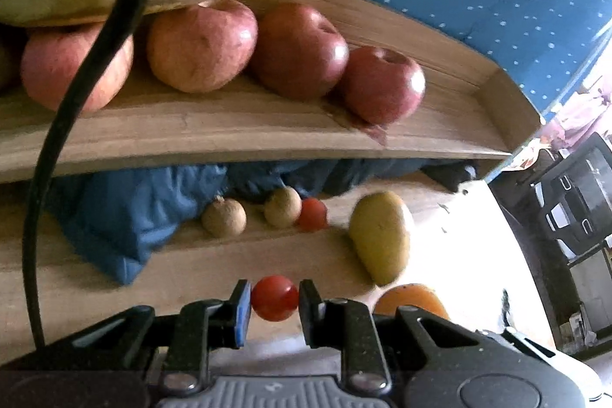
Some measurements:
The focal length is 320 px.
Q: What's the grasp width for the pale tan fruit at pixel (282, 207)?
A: Side to side, the width of the pale tan fruit at pixel (282, 207) is about 26mm.
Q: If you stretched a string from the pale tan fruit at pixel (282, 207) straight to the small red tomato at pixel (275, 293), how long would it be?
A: The actual distance between the pale tan fruit at pixel (282, 207) and the small red tomato at pixel (275, 293) is close to 101mm.
